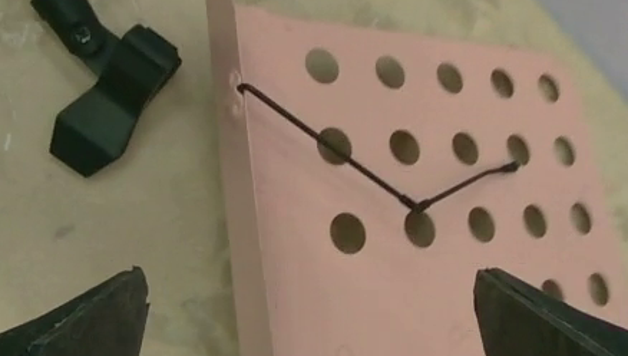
Q: Which is the far one, the point at [407, 108] or the point at [551, 305]?
a: the point at [407, 108] b: the point at [551, 305]
A: a: the point at [407, 108]
Q: Depth of the point at [399, 30] from the viewer?
a: 127.5 cm b: 21.7 cm c: 70.6 cm d: 39.1 cm
A: d: 39.1 cm
Q: How far into the scene is the point at [359, 148], counting from the camera?
a: 63.4 cm b: 31.1 cm
A: b: 31.1 cm
Q: What's the depth to the point at [475, 329]?
a: 20.3 cm b: 31.5 cm
A: b: 31.5 cm
Q: what is distance of the point at [463, 246] to the camera
a: 325.2 cm b: 32.6 cm c: 151.1 cm d: 70.2 cm
A: b: 32.6 cm
Q: Give me the depth of the point at [485, 108].
a: 37.1 cm b: 78.3 cm c: 17.6 cm d: 8.3 cm
A: a: 37.1 cm
